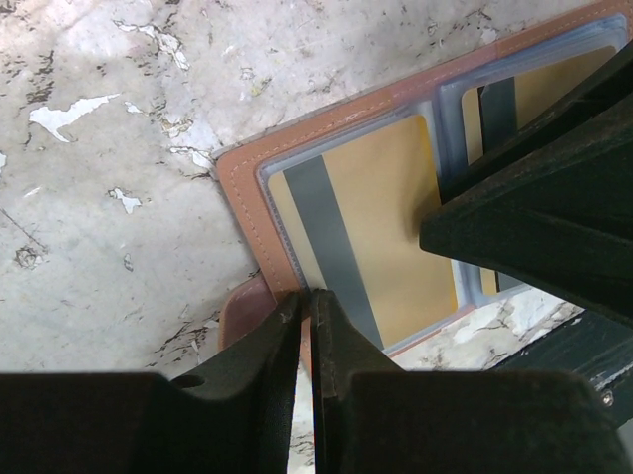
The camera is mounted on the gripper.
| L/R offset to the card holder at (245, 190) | Left 1.7 cm. |
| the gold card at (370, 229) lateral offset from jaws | Right 2.2 cm. |
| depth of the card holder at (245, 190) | 13.0 cm. |
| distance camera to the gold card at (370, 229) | 14.8 cm. |
